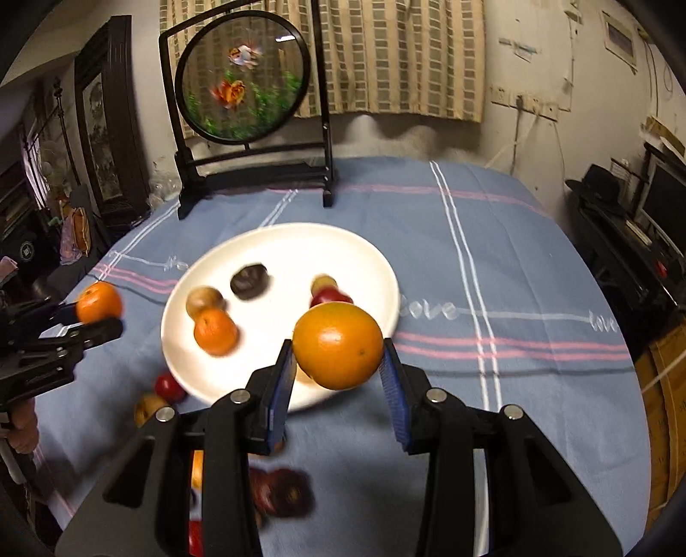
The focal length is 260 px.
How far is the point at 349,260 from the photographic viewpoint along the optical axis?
0.313m

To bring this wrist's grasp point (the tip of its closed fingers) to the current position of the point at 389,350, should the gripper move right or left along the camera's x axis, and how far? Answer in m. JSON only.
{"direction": "right", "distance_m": 0.019}

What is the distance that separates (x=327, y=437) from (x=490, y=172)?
64.5 centimetres

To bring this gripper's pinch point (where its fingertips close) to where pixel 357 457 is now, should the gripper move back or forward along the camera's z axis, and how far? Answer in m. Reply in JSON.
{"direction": "forward", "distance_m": 0.036}

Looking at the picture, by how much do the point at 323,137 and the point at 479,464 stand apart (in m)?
0.521

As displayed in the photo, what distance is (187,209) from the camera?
1.698 feet

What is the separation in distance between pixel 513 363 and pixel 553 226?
34.0cm

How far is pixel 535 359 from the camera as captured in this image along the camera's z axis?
19.2 centimetres

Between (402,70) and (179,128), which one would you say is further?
(402,70)

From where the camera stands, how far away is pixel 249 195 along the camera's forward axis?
524 millimetres

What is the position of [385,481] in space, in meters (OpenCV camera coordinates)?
(0.033, 0.146, 0.148)

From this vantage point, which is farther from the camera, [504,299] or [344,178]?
[344,178]

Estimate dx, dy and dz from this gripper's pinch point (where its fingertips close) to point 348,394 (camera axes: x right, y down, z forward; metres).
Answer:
(0.006, 0.059, 0.076)

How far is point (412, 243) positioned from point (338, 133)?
88.6 centimetres

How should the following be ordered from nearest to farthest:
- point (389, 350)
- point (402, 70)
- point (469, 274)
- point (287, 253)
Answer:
point (389, 350) → point (469, 274) → point (287, 253) → point (402, 70)

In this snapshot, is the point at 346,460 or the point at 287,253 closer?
the point at 346,460

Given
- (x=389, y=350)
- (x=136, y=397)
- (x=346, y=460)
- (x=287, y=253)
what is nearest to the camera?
(x=389, y=350)

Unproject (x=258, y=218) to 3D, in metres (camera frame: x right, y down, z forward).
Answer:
(-0.146, -0.110, 0.448)

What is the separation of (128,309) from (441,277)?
1.423ft

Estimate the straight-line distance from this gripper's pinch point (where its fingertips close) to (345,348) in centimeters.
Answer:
3.6

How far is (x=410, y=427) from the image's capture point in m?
0.066

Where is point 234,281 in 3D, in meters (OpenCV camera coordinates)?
(-0.121, 0.002, 0.286)

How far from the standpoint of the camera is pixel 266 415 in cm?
6.9

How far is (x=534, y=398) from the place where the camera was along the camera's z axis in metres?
0.169

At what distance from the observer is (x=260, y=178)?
20.24 inches

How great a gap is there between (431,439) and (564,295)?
31.4cm

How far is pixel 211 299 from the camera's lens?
259 mm
